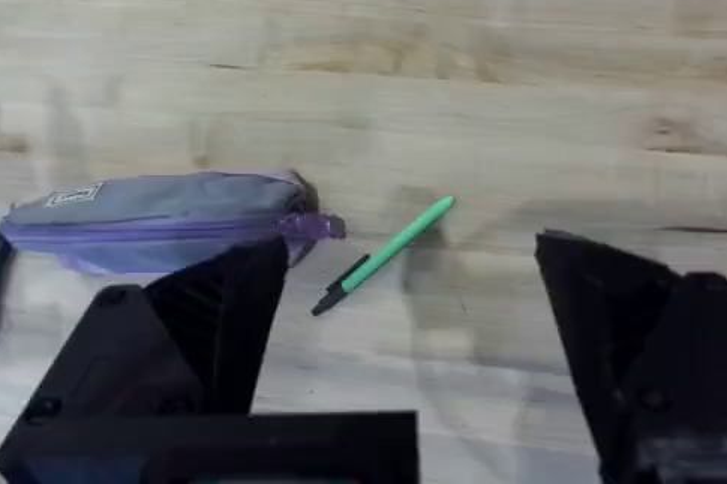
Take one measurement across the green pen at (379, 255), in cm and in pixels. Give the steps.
Real size ≈ 14.6 cm
Edges: (312, 313), (450, 196)
Size in pixels = √((450 − 312)² + (313 − 196)²) = 181 px
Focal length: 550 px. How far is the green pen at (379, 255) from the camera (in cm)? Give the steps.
Depth = focal length × real size ÷ size in pixels = 550 × 14.6 ÷ 181 = 44.4 cm
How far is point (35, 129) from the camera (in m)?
0.49
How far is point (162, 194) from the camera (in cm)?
38.6
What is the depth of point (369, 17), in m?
0.46
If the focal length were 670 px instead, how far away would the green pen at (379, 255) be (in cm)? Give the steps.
Depth = focal length × real size ÷ size in pixels = 670 × 14.6 ÷ 181 = 54.0 cm
